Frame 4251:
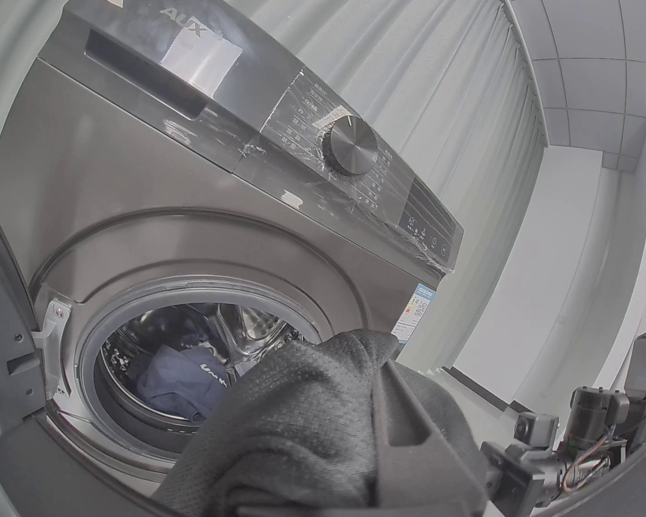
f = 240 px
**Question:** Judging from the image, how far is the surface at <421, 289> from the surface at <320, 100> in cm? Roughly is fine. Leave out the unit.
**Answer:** 31

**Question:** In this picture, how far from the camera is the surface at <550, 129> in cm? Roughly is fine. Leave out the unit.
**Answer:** 168

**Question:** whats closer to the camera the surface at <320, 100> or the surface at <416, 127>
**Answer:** surface at <320, 100>

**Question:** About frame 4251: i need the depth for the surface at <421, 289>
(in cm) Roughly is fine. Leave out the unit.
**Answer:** 37

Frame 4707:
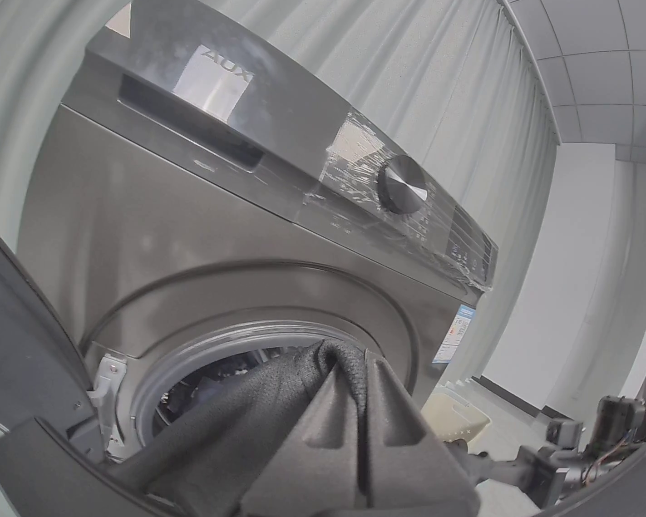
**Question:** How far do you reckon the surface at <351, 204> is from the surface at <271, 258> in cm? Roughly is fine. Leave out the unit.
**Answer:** 8

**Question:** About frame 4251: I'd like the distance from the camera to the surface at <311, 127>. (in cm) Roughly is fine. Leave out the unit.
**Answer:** 19

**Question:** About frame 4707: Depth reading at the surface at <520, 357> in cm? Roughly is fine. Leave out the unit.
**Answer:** 172

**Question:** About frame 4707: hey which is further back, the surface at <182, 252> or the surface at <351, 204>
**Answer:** surface at <351, 204>

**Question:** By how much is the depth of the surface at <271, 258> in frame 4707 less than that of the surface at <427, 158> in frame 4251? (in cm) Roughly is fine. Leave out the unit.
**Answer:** 80

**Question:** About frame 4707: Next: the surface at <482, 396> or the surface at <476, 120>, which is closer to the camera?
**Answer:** surface at <476, 120>

